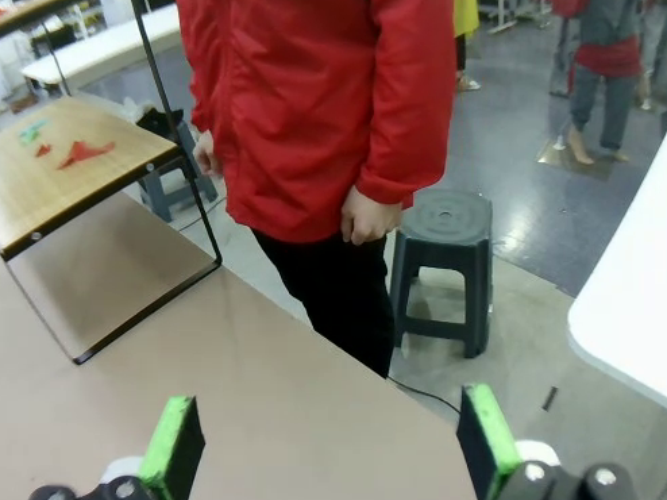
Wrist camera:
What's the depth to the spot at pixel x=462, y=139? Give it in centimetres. 253.1 centimetres.
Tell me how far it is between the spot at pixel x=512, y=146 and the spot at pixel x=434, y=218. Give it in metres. 1.358 metres.
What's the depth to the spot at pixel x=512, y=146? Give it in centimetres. 242.6 centimetres.
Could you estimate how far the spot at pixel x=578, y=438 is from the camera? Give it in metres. 1.128 metres.
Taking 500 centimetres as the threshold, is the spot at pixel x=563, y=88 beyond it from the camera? Nope.
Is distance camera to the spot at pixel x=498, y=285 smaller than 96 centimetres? Nope.
